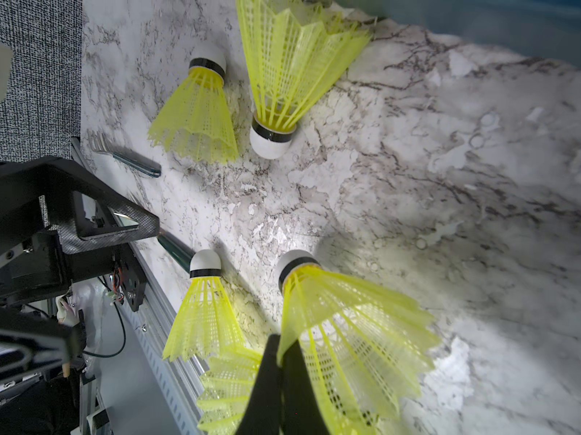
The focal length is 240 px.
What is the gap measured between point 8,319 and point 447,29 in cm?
19.9

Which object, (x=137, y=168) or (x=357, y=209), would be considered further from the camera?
(x=137, y=168)

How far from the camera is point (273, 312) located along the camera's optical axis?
19.0cm

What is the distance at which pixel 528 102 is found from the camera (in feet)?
0.308

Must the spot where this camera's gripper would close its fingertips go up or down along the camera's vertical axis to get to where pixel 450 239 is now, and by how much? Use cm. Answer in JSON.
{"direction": "up", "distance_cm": 3.9}

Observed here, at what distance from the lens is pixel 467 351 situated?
116 mm

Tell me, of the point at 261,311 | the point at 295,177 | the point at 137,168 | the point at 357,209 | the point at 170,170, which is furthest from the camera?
the point at 137,168

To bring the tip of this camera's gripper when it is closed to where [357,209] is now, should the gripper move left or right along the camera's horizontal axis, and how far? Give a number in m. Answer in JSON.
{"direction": "right", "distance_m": 0.041}

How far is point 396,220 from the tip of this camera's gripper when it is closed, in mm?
80

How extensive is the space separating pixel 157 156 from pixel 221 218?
134 millimetres

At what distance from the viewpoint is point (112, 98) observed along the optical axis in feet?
1.142

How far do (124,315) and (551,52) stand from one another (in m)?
0.542

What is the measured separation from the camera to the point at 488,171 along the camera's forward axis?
10.3 centimetres

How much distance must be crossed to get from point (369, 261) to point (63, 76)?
66.6cm

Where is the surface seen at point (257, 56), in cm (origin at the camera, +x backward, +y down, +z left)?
(-11.0, -6.9, 1.6)

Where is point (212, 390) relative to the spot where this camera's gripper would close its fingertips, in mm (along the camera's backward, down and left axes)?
(-74, 64, 51)

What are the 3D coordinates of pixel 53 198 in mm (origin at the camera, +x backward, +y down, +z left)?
(-160, -12, 163)

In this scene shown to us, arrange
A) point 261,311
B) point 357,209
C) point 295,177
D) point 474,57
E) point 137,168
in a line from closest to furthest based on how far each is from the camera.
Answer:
point 474,57 → point 357,209 → point 295,177 → point 261,311 → point 137,168

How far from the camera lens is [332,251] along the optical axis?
152 mm

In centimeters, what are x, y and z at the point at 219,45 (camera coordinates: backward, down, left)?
(-19.4, -13.1, 5.9)

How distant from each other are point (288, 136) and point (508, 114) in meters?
0.098

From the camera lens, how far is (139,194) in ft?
1.063

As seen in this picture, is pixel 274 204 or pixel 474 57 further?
pixel 274 204

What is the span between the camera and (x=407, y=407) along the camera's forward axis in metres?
0.135

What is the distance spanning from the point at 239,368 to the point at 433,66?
20.1 cm

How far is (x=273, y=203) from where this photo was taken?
0.177m

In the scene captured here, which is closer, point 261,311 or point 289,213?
point 289,213
